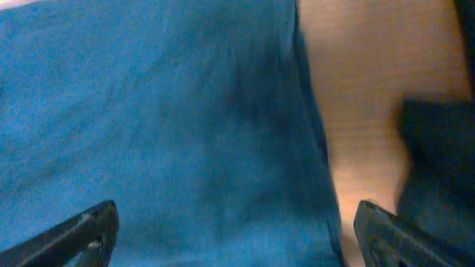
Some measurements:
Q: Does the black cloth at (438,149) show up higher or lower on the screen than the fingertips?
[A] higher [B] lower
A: A
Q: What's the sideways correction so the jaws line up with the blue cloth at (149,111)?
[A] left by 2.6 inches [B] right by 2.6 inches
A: A
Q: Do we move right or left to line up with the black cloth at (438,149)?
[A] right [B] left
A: A
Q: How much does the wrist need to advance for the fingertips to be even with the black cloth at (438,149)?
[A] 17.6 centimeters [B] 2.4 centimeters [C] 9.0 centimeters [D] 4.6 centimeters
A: D
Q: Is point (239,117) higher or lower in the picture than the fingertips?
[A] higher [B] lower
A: A
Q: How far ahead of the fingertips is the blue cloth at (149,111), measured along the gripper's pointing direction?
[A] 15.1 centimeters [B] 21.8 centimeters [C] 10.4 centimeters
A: C
